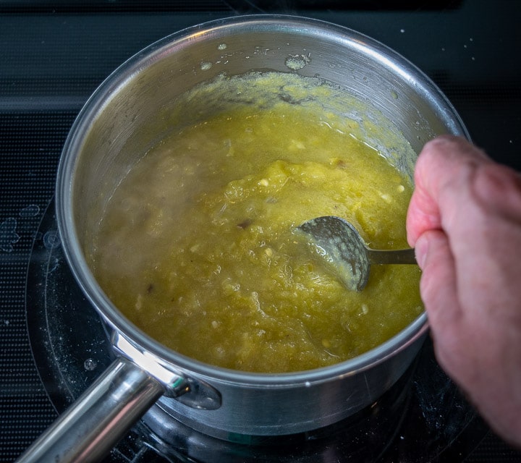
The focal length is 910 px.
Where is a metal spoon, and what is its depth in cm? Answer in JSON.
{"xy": [348, 250], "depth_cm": 43.3}
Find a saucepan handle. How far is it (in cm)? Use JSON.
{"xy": [98, 417], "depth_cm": 33.1}
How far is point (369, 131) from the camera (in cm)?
47.6
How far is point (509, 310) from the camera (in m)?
0.28
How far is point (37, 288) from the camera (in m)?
0.44
